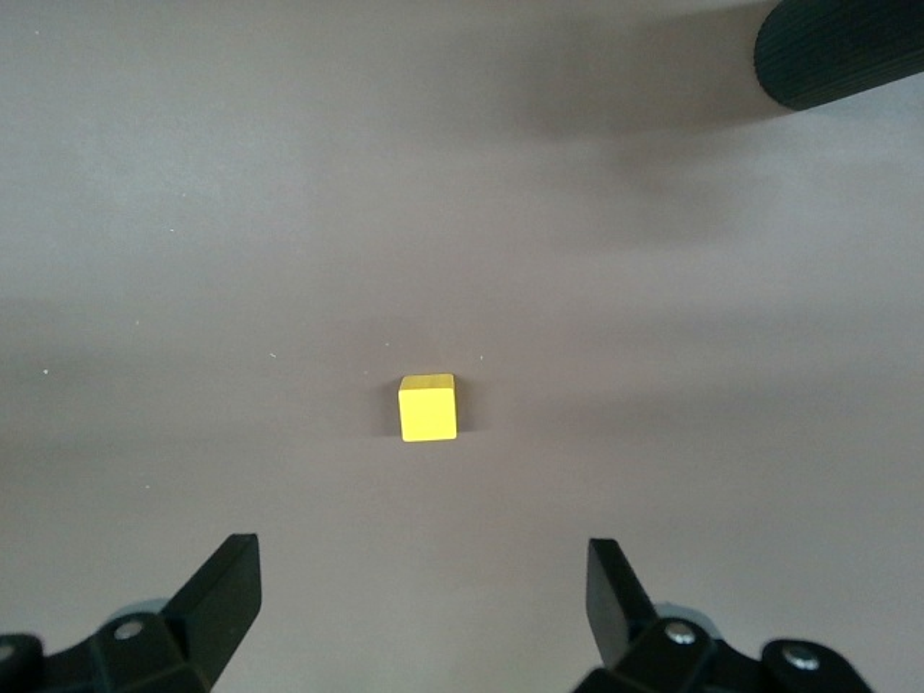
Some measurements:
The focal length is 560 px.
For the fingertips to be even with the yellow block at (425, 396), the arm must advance 13.1 inches.
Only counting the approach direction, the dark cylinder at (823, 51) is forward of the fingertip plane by 10.2 inches.
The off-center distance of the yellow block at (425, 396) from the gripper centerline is 0.9 inches to the left.
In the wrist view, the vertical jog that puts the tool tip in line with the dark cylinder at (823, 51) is 9.6 inches up.
